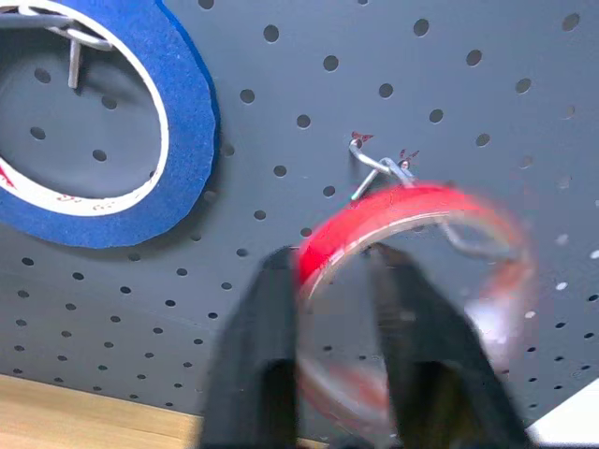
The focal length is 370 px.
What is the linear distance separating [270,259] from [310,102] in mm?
87

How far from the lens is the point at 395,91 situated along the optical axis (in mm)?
147

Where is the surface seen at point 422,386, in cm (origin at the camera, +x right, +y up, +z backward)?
(2.3, -2.9, -6.6)

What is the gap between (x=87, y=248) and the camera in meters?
0.18

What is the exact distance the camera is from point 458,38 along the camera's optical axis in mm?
138

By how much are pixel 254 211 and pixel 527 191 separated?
12.8cm

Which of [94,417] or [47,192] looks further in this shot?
[94,417]

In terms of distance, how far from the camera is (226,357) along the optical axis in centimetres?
6.5

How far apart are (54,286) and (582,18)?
268 mm

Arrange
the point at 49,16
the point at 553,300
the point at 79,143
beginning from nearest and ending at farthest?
the point at 49,16
the point at 79,143
the point at 553,300

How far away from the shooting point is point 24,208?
0.519ft

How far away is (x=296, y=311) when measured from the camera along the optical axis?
0.236 feet

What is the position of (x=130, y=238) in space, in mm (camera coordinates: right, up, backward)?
(-76, -6, -167)

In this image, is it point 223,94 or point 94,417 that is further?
point 94,417

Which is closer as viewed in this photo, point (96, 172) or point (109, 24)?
point (109, 24)

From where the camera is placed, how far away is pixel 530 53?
14.1 cm

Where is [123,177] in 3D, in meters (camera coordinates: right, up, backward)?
(-0.077, 0.021, -0.161)

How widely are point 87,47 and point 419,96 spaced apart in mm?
129

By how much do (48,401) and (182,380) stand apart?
87 millimetres

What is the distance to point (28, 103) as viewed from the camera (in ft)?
0.48

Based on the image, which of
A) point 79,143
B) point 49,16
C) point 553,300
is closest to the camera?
point 49,16

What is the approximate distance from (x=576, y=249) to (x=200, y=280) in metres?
0.20

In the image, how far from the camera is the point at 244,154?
0.521 ft
